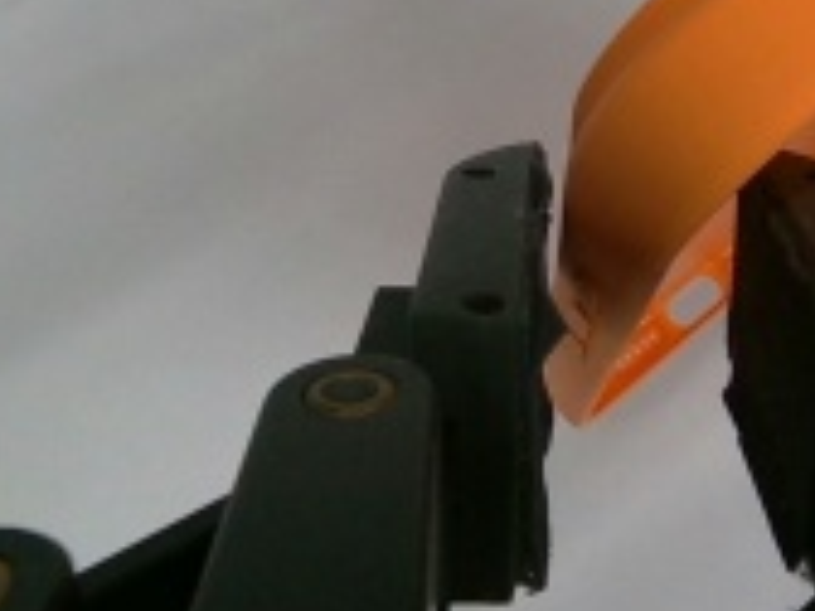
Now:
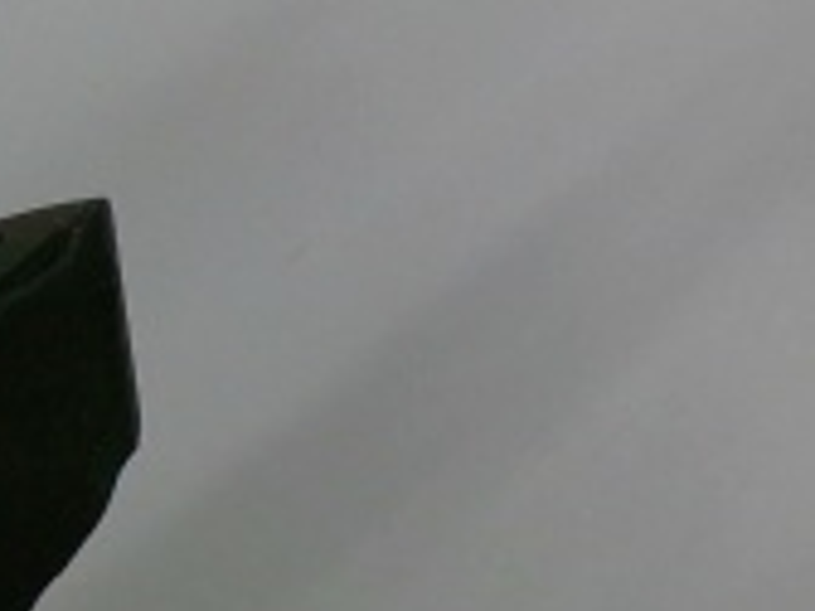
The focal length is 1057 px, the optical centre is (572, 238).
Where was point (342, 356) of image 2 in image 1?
[43, 116]
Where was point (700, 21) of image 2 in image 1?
out of view
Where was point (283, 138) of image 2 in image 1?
out of view
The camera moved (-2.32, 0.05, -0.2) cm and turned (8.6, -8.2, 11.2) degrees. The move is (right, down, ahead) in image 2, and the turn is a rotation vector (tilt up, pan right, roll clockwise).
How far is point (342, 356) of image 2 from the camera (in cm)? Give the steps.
Match in image 1: (43, 116)
Lens distortion: small
Without the rotation = (43, 116) rotated by (-8.6, 8.2, -11.2) degrees = (222, 362)
Parallax in x = 222 - 342 = -120 px
Pixels from centre = 222 - 572 = -350 px
Depth = (focal length * move right - pixels from centre * move ahead) / parallax = (1057 * (-2.32) - (-350) * (-0.2)) / (-120) = (-2452.24 - 70) / (-120) = -2522.24 / (-120) = 21.0 cm
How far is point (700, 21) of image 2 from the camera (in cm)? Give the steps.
Match in image 1: out of view, so can't triangulate
Estimated depth ≈ 24.5 cm
